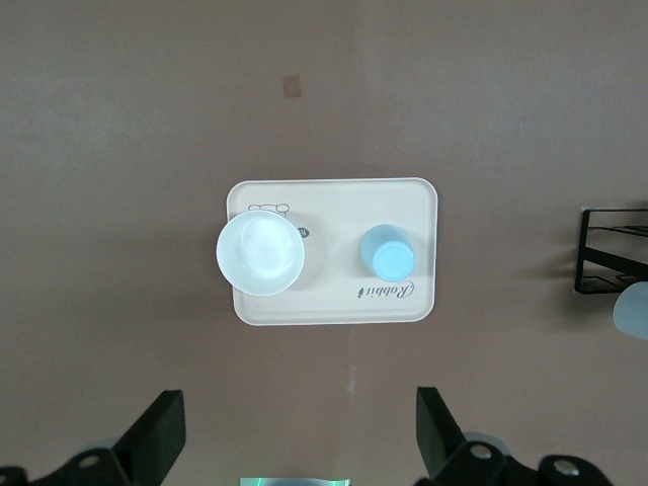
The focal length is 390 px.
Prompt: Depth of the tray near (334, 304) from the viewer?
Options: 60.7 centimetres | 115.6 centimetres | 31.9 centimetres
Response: 60.7 centimetres

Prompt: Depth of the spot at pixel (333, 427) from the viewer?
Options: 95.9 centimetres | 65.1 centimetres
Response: 65.1 centimetres

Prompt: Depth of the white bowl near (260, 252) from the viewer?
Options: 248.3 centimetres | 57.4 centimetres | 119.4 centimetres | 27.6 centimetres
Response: 57.4 centimetres

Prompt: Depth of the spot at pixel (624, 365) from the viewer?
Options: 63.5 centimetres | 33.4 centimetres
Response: 63.5 centimetres

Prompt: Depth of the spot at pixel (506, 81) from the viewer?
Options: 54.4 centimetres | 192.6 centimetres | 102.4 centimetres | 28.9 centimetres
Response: 54.4 centimetres

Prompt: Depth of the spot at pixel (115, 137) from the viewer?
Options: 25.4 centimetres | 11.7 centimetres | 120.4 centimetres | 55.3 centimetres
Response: 55.3 centimetres

